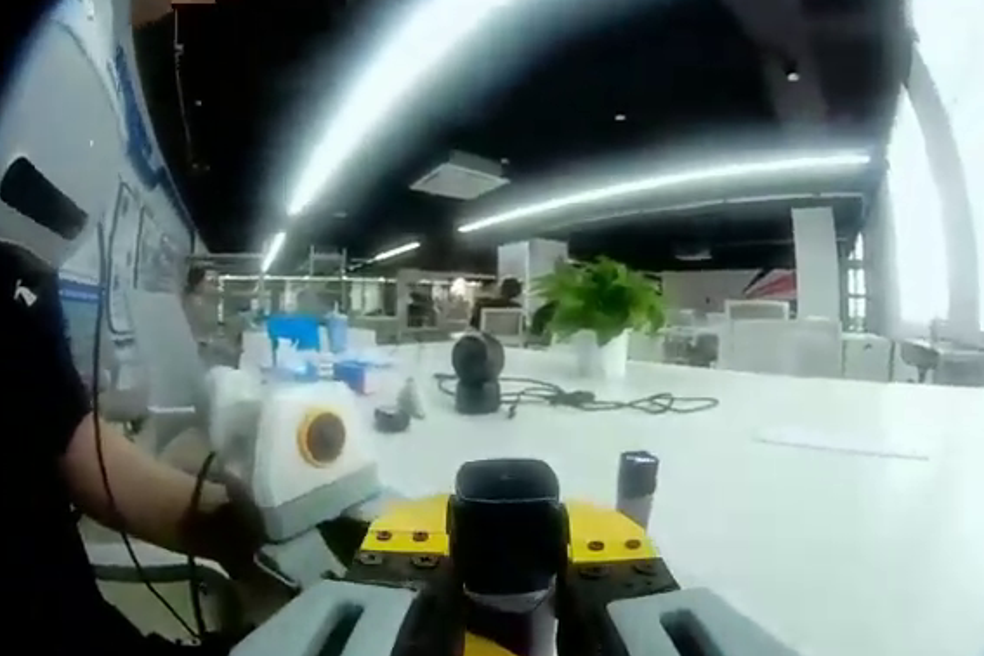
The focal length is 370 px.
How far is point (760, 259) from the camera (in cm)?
415.6
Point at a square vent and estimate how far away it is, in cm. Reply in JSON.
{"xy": [465, 176], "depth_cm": 354.6}
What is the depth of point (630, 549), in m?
0.07
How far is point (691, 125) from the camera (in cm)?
259.3
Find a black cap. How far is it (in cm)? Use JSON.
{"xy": [639, 465], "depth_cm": 22.2}
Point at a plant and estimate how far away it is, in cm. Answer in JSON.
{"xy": [604, 297], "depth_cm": 86.5}
